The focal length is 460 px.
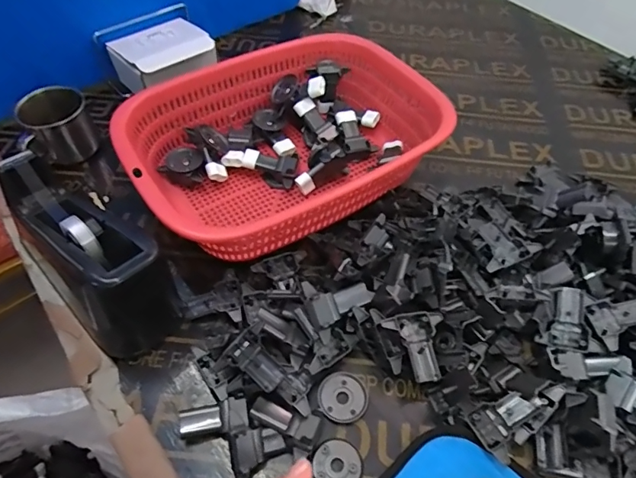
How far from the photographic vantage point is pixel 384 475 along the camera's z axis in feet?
1.208

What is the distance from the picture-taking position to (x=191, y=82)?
53.2 centimetres

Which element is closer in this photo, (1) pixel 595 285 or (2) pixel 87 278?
(2) pixel 87 278

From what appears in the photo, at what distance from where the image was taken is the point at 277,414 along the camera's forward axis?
38.2 cm

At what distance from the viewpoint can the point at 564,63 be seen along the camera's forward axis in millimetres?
741

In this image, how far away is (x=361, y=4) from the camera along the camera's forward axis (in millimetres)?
842

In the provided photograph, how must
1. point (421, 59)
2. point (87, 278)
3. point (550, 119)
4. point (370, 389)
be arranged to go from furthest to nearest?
point (421, 59), point (550, 119), point (370, 389), point (87, 278)

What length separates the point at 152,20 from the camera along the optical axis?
0.654 meters

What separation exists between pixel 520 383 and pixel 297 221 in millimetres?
247

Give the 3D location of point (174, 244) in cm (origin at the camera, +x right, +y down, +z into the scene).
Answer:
(-16.0, 0.6, 50.6)

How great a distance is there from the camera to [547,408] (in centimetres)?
37.8

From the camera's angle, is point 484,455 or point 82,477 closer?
point 484,455

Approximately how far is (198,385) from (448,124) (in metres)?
0.366

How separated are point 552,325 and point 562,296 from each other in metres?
0.030

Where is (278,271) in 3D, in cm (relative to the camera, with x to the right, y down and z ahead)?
(-4.1, 3.4, 47.4)

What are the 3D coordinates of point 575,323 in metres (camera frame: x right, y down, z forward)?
(0.244, 0.080, 0.432)

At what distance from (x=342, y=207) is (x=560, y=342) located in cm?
24.8

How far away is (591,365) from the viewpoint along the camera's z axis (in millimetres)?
416

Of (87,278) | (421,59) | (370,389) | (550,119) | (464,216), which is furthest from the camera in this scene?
(421,59)

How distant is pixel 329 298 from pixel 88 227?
8.80 inches

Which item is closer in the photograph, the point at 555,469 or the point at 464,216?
the point at 555,469

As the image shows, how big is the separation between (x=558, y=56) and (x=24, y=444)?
1.116 meters

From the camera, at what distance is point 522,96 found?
0.682 m
